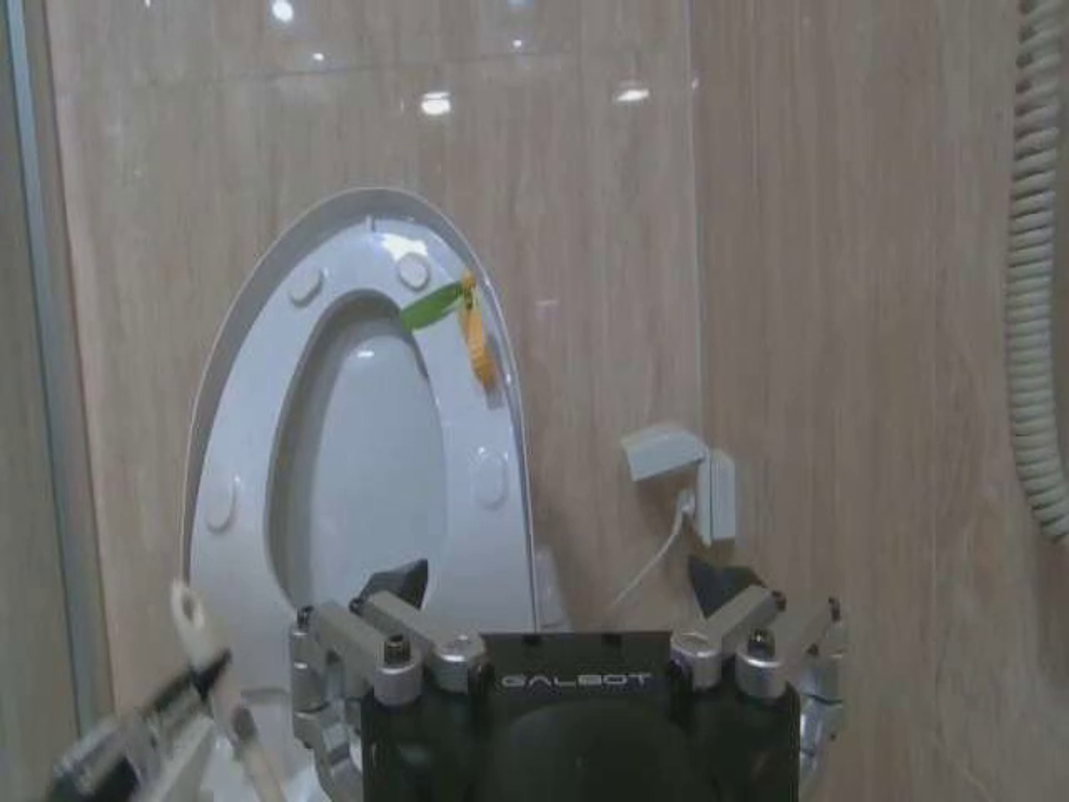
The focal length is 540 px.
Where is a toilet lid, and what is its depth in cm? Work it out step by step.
Pixel: (354, 451)
Endpoints: (189, 450), (522, 425)
Span in pixels = √((522 - 189)² + (450 - 425)²) = 334 px
Physical span ≈ 37.1 cm
Depth = focal length × physical span / span in pixels = 540 × 37.1 / 334 = 60.0 cm
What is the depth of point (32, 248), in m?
0.880
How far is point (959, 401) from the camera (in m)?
0.374
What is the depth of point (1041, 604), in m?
0.319
